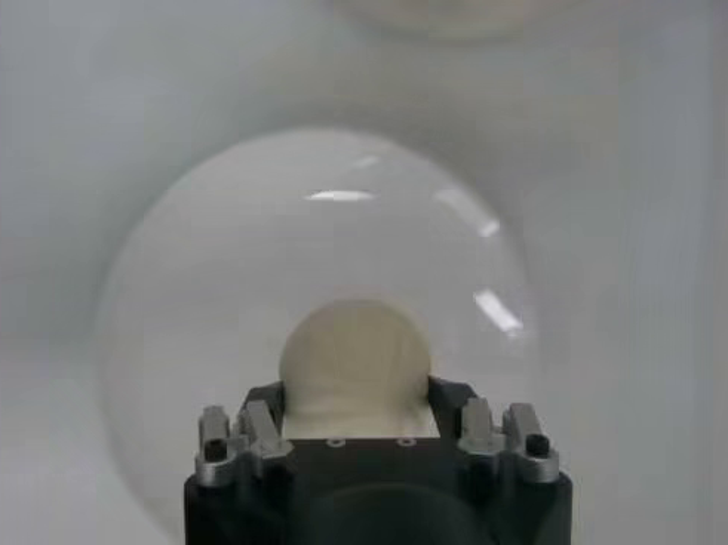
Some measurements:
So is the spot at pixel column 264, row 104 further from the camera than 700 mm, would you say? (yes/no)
no

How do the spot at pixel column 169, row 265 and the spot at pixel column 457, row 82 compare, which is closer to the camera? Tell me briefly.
The spot at pixel column 169, row 265.

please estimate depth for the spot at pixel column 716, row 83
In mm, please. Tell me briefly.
Approximately 462 mm.

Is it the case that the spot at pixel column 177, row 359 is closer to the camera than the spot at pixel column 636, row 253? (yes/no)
yes

